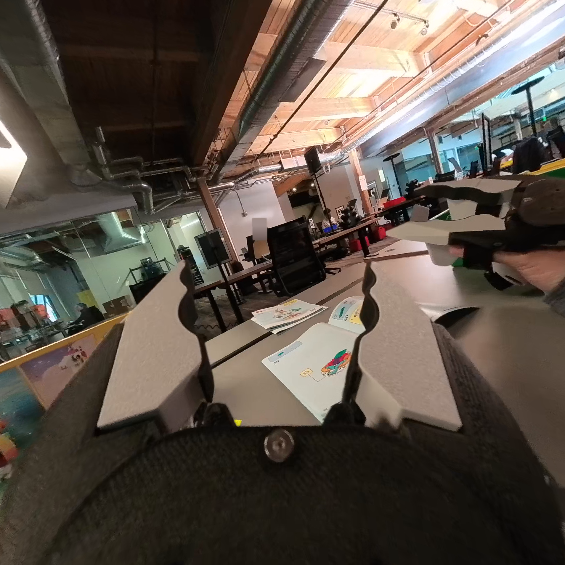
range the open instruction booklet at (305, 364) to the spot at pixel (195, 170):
219.2 inches
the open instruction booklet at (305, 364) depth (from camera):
12.1 inches
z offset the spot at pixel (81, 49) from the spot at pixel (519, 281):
76.8 inches
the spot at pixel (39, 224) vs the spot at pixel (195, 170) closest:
the spot at pixel (39, 224)
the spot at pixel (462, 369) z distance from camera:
2.8 inches
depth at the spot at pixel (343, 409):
2.5 inches
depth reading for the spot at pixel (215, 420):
2.3 inches
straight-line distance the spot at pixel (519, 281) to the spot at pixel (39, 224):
218.9 inches
